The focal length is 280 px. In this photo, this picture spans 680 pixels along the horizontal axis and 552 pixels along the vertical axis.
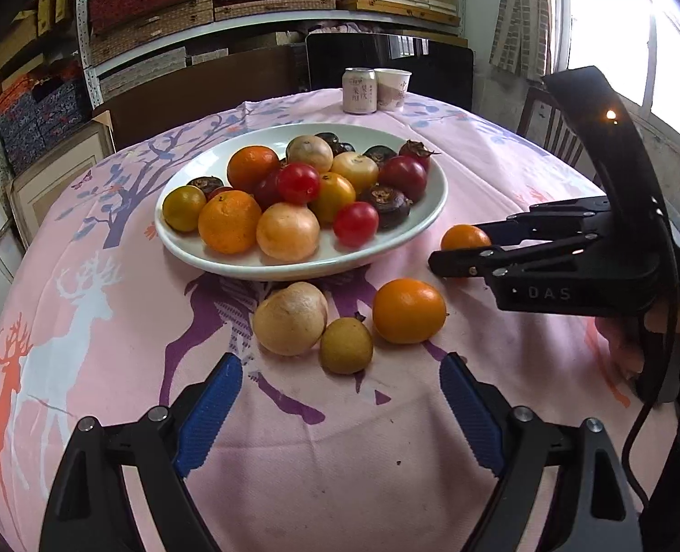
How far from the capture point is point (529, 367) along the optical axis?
13.4 cm

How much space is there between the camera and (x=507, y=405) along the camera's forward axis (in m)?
0.072

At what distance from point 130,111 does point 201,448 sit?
128.6 cm

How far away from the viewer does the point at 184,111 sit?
2.894ft

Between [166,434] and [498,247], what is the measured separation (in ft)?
0.572

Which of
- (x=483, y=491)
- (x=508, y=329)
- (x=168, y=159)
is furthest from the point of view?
(x=168, y=159)

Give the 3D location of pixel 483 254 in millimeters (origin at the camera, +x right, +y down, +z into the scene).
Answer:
(80, -12, 143)

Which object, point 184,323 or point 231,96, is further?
point 231,96

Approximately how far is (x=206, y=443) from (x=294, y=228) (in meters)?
0.130

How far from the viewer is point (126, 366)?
13.8 cm

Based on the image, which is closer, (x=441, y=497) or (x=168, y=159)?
(x=441, y=497)

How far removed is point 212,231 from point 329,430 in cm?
14.0

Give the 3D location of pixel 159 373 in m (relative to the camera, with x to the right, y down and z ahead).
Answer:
(-0.111, 0.059, 0.139)

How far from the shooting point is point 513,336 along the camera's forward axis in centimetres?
15.1

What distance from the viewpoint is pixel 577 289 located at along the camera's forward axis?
0.277 feet

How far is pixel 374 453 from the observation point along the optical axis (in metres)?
0.113

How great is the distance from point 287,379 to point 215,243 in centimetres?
10.1

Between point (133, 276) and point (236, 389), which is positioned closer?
point (236, 389)

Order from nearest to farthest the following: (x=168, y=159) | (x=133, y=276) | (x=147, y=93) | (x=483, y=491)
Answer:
(x=483, y=491), (x=133, y=276), (x=168, y=159), (x=147, y=93)

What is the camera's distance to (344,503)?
0.096m

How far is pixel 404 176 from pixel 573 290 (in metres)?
0.159

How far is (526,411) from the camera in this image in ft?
0.216

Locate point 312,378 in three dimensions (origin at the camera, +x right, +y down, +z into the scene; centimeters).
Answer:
(-1.5, 5.4, 14.1)
